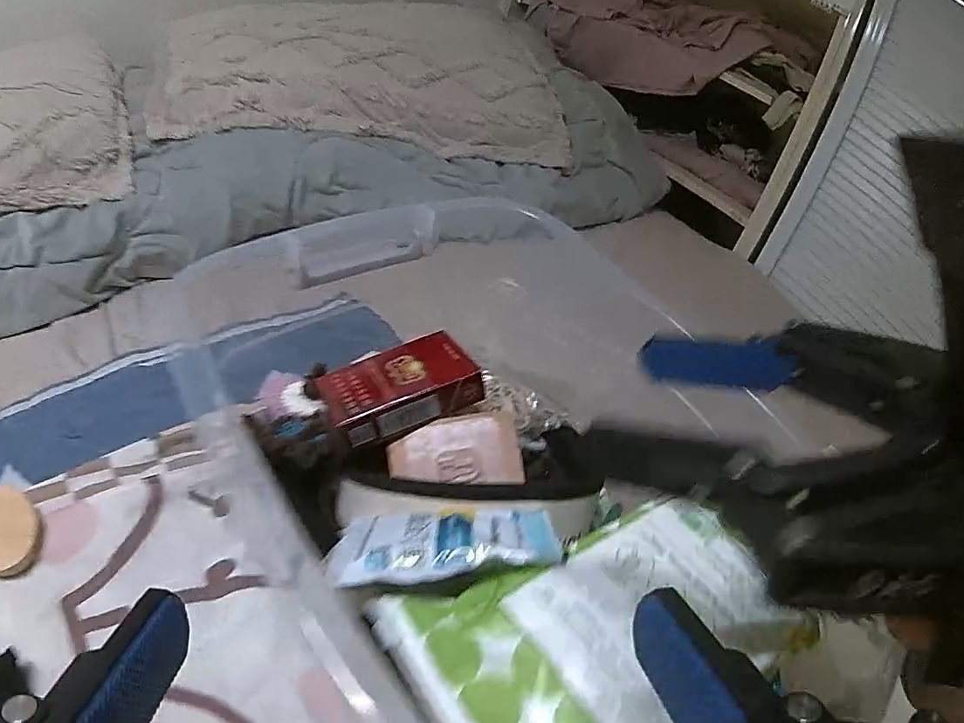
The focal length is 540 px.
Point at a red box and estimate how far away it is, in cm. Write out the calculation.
Position in the image: (394, 392)
Opposite edges: (329, 418), (474, 362)
Size in the image = √((474 − 329)² + (418 − 362)²) = 155 px
Actual size ≈ 9.0 cm
Distance = focal length × actual size / size in the image = 540 × 9.0 / 155 = 31.4 cm
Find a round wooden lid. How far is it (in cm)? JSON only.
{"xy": [1, 526], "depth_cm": 30.3}
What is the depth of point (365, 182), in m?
0.67
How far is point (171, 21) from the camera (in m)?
0.66
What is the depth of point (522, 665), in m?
0.18
